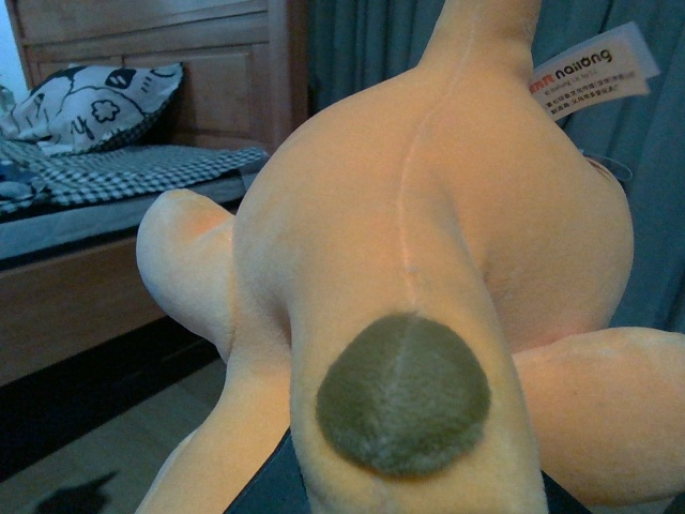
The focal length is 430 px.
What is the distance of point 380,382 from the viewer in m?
0.061

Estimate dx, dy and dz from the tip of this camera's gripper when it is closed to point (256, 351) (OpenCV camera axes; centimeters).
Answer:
(-3.1, 0.1, 1.2)

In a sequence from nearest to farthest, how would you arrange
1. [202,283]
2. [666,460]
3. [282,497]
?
1. [282,497]
2. [666,460]
3. [202,283]

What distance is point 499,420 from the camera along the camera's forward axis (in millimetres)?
62

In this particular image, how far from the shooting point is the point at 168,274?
135 mm

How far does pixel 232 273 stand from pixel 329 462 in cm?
7.0

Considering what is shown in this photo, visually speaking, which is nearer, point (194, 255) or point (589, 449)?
point (589, 449)

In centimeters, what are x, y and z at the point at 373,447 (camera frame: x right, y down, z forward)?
(0.4, 2.5, 5.8)

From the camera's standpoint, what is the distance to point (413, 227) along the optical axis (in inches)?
2.95

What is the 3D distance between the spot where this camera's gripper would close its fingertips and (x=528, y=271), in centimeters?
4.2

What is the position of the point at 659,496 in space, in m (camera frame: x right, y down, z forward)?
(0.071, 0.052, 0.094)

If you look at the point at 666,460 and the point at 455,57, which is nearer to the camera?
the point at 666,460

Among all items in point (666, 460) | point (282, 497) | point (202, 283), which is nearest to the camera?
point (282, 497)

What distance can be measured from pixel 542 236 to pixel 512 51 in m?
0.071

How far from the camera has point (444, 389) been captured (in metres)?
0.061

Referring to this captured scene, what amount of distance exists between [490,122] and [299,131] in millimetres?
52

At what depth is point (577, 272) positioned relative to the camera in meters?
0.109

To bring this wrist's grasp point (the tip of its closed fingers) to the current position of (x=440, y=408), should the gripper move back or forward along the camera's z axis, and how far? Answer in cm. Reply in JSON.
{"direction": "back", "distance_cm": 4.1}

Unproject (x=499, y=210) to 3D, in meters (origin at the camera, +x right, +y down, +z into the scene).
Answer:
(0.037, -0.012, 0.100)

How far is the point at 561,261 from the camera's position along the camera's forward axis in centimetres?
10.7

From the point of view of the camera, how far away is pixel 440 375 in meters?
0.062

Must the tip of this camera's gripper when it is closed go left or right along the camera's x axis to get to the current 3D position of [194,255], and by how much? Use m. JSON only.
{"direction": "left", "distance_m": 0.054}

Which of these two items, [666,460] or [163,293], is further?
[163,293]

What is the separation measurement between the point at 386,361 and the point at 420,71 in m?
0.101

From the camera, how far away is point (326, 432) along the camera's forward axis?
6.3 centimetres

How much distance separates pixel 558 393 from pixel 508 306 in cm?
2.3

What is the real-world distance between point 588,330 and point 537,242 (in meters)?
0.031
